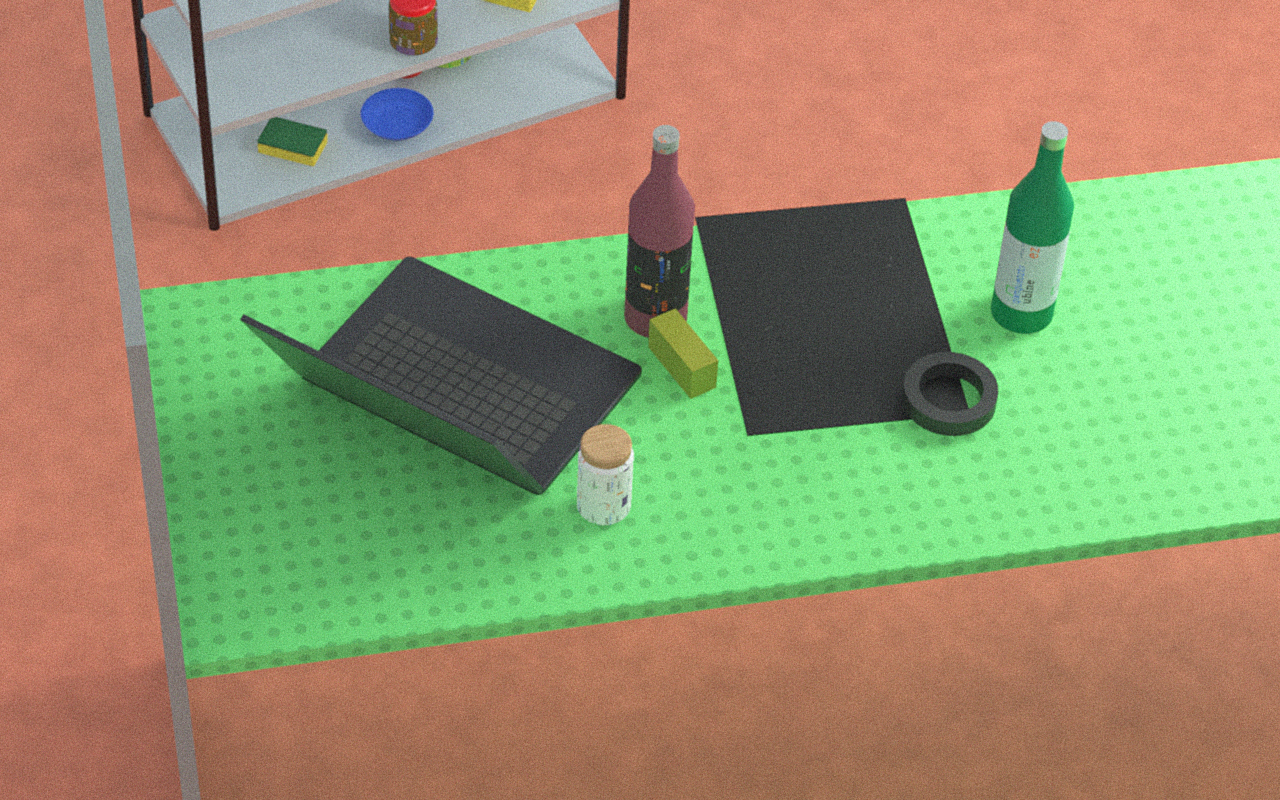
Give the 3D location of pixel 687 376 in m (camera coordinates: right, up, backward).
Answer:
(0.055, 0.027, -3.768)

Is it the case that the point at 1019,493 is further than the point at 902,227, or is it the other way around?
the point at 902,227

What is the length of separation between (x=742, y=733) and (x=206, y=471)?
1017 millimetres

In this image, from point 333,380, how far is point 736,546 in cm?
49.3

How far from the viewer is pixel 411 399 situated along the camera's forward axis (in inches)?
138.39

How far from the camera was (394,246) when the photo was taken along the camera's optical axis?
16.312 ft

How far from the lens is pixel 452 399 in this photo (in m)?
3.757

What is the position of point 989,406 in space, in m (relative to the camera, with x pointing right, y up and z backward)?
(0.406, -0.008, -3.761)

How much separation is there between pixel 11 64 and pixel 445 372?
1.705 m

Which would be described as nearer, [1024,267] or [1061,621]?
[1024,267]

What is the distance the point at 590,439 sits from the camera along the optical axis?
141.34 inches

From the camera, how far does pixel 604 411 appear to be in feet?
12.312

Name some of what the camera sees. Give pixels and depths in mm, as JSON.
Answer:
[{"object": "jar", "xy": [605, 474], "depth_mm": 3583}, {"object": "block", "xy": [683, 353], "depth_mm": 3768}]

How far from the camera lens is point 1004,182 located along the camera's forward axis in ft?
16.768

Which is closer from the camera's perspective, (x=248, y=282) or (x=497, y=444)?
(x=497, y=444)

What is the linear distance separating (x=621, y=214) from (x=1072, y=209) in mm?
1393

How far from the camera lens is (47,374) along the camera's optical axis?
477.5 cm

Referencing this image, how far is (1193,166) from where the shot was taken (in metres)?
5.150
